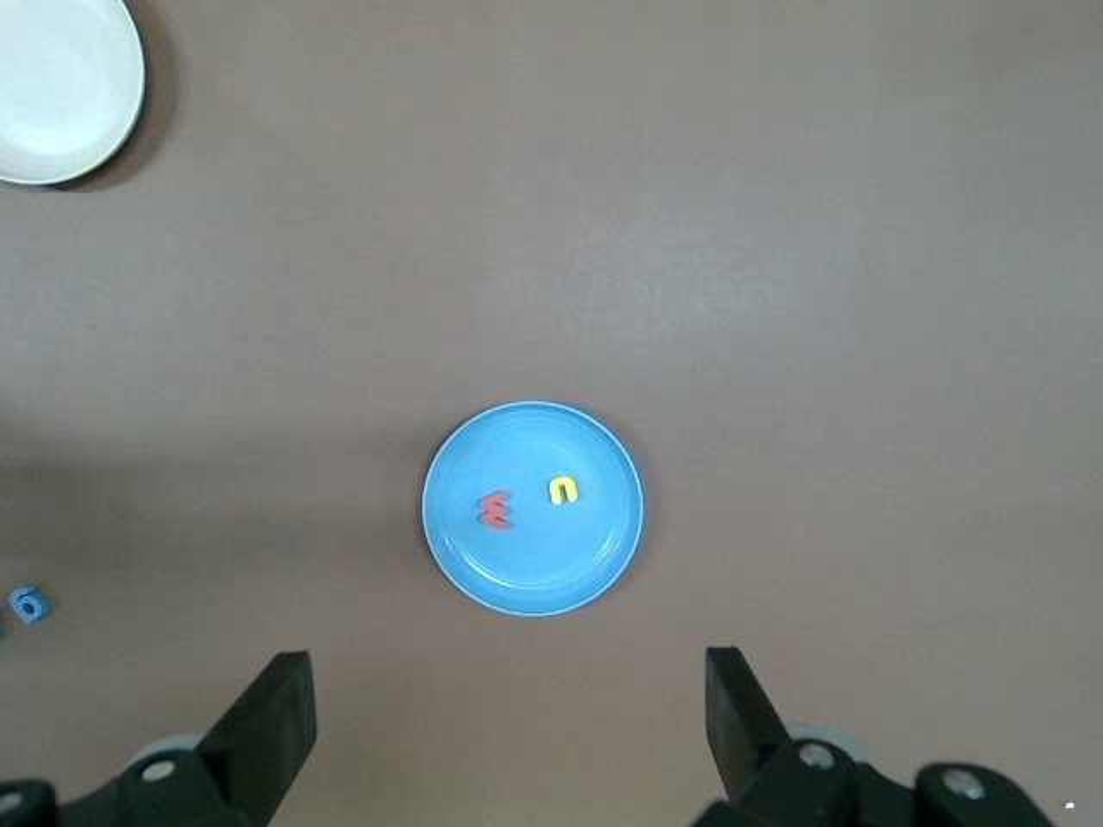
Ignore everything else; how wide is the blue plate at <535, 495>? Report lengths in mm. Leave out the unit.
Answer:
197
Give the 3D distance separating the cream-white plate at <71, 52> and the blue plate at <535, 495>. Report lengths in mm. Leave out the unit.
Answer:
559
Let me know the depth of the blue plate at <535, 495>. Report lengths in mm. Leave out the unit.
Answer:
614
